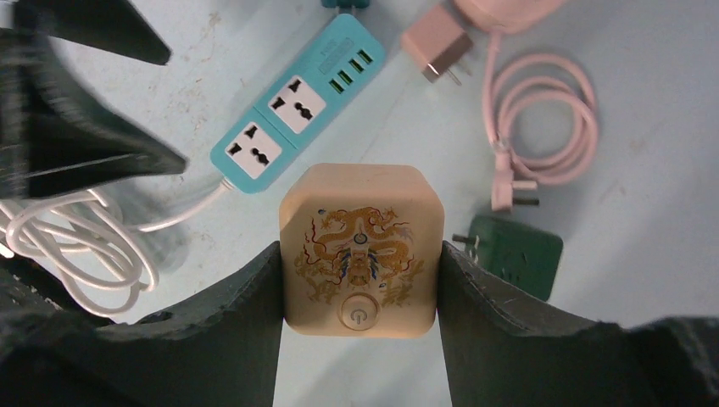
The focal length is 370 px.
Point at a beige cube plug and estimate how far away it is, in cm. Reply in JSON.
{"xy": [360, 209], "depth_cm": 11.9}
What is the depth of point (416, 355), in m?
0.34
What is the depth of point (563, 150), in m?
0.32
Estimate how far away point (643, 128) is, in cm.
32.2
